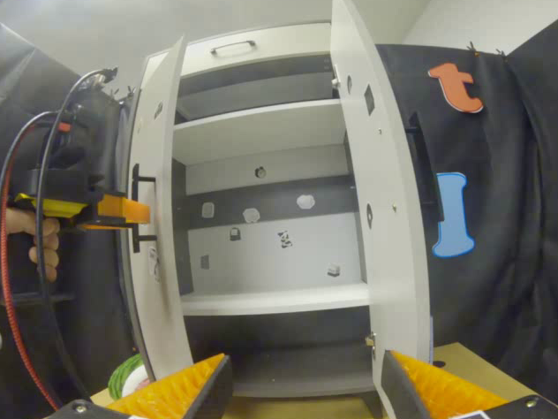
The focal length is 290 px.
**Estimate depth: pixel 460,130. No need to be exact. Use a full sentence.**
The camera depth at pixel 460,130 is 0.54m.

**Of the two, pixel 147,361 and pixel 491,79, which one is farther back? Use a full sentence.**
Looking at pixel 147,361 and pixel 491,79, the one further back is pixel 491,79.

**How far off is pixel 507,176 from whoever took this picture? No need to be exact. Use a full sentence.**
Pixel 507,176 appears at a camera distance of 0.51m.

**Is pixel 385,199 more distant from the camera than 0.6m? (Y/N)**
N

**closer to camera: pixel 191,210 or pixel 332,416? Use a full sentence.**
From the camera's viewpoint, the closer of pixel 191,210 and pixel 332,416 is pixel 332,416.

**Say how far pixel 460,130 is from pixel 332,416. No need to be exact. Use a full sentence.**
Pixel 460,130 and pixel 332,416 sit about 0.74m from each other.

